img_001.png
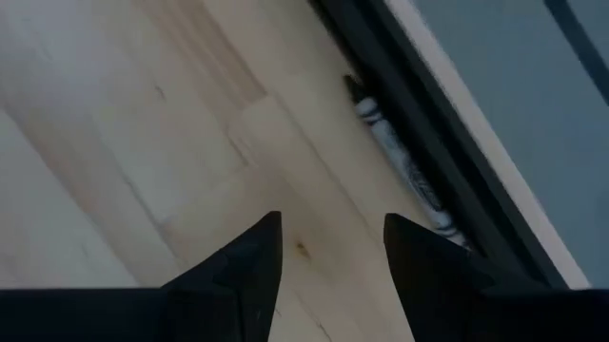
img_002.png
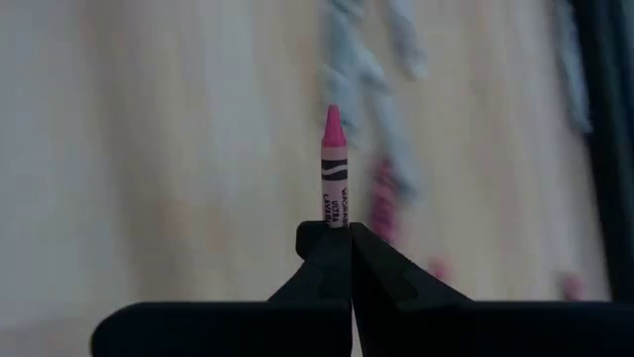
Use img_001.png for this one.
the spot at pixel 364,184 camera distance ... 14.0 cm
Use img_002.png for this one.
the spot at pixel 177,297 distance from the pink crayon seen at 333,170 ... 12.5 cm
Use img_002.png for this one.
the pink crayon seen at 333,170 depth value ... 9.7 cm
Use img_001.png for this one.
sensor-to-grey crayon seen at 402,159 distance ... 13.5 cm
